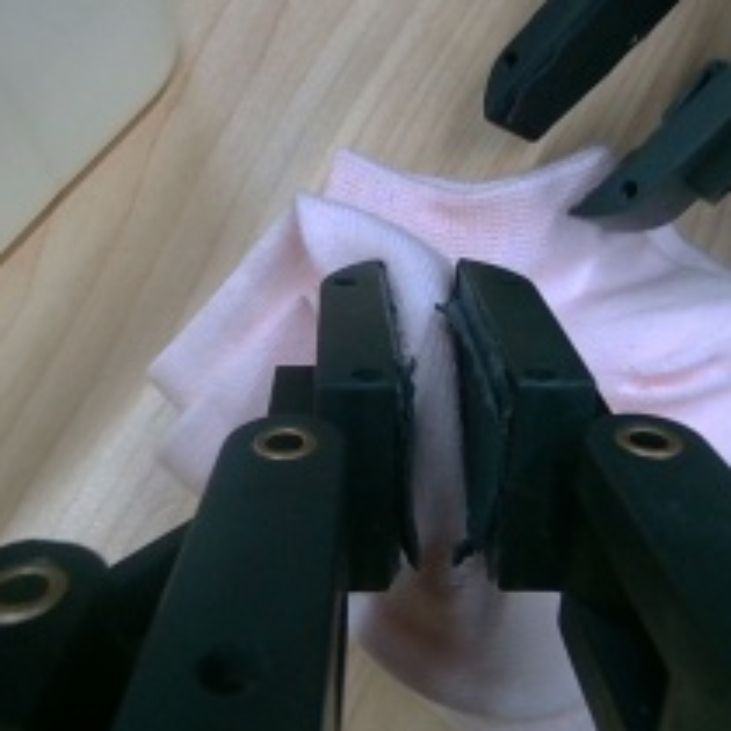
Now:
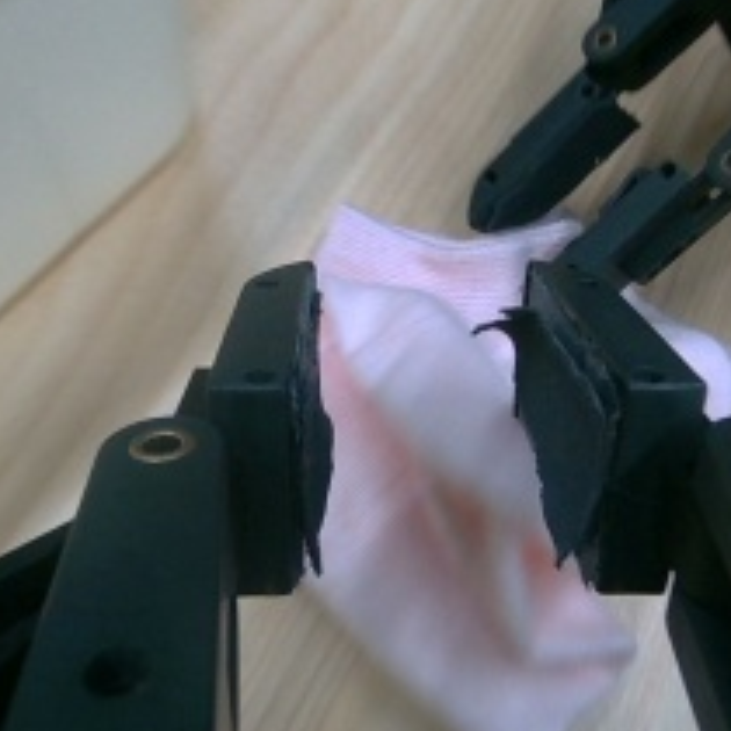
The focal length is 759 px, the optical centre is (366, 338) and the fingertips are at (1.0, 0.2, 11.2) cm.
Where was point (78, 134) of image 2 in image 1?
[45, 78]
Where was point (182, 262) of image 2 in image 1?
[175, 216]
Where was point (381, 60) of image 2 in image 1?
out of view
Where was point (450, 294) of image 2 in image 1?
[469, 242]
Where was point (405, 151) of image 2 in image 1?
[416, 79]
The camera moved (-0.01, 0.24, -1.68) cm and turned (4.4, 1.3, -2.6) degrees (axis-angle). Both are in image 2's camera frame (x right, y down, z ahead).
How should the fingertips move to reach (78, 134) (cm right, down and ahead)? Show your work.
Same point in image 1: (45, 78)
Lens distortion: small
With the camera's turn undone = (45, 78) rotated by (-4.4, -1.3, 2.6) degrees = (43, 125)
Disparity in x = 43 − 78 = -35 px
Pixels from centre = 43 − 366 = -323 px
Depth = (focal length × move right − pixels from centre × move ahead) / disparity = (759 × (-0.01) − (-323) × (-1.68)) / (-35) = (-7.59 − 542.64) / (-35) = -550.23 / (-35) = 15.7 cm
Right of the camera = (x − centre x) × depth / focal length = (78 − 366) × 15.7 / 759 = -6.0 cm
Down from the camera = (y − centre y) × depth / focal length = (134 − 338) × 15.7 / 759 = -4.2 cm
From the fingertips = (right, down, depth) − fingertips = (-6.0, -4.2, 15.7) − (1.0, 0.2, 11.2) = (-7.0, -4.4, 4.5) cm
Would closing now pinch that exact spot? no
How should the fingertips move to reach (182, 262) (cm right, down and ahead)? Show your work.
Same point in image 1: (175, 216)
Lens distortion: small
With the camera's turn undone = (175, 216) rotated by (-4.4, -1.3, 2.6) degrees = (163, 266)
Disparity in x = 163 − 182 = -19 px
Pixels from centre = 163 − 366 = -203 px
Depth = (focal length × move right − pixels from centre × move ahead) / disparity = (759 × (-0.01) − (-203) × (-1.68)) / (-19) = (-7.59 − 341.04) / (-19) = -348.63 / (-19) = 18.3 cm
Right of the camera = (x − centre x) × depth / focal length = (182 − 366) × 18.3 / 759 = -4.4 cm
Down from the camera = (y − centre y) × depth / focal length = (262 − 338) × 18.3 / 759 = -1.8 cm
From the fingertips = (right, down, depth) − fingertips = (-4.4, -1.8, 18.3) − (1.0, 0.2, 11.2) = (-5.4, -2.0, 7.1) cm
Would closing now pinch that exact spot? no
